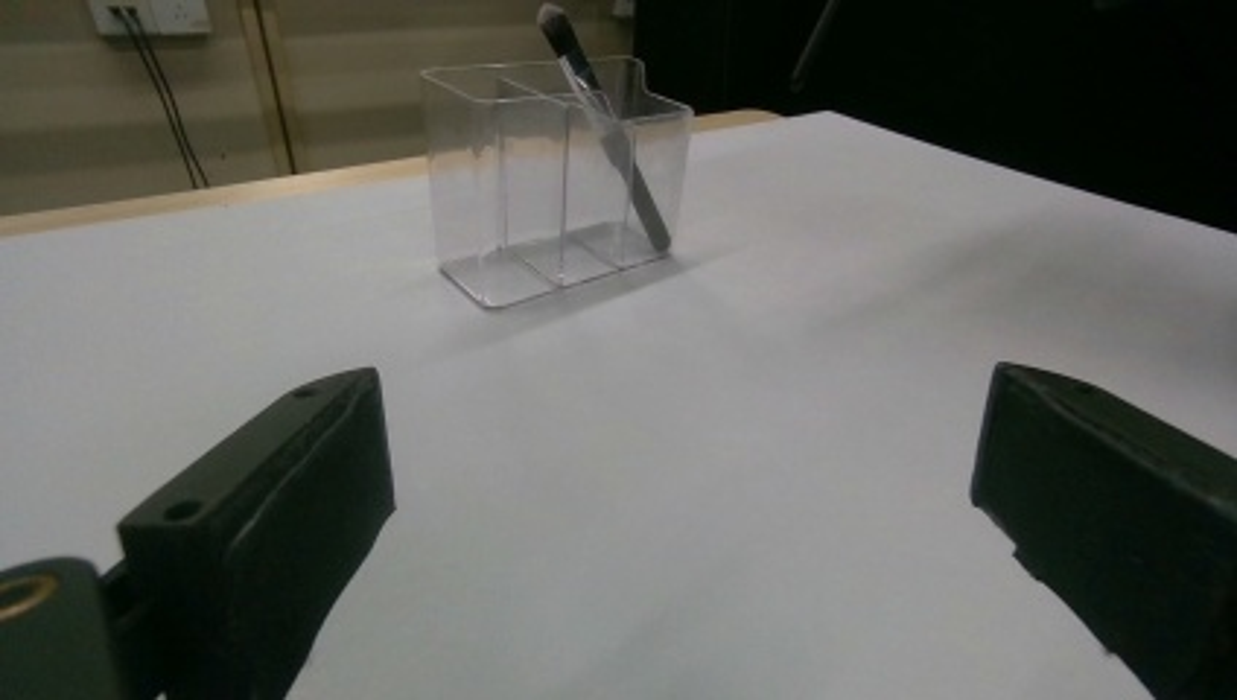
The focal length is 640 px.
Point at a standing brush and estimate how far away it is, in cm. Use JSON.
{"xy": [605, 121], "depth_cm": 29.5}
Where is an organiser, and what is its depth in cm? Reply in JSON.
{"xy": [558, 176], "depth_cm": 29.4}
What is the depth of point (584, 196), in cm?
30.9
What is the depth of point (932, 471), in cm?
24.4
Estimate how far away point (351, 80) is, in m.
1.412
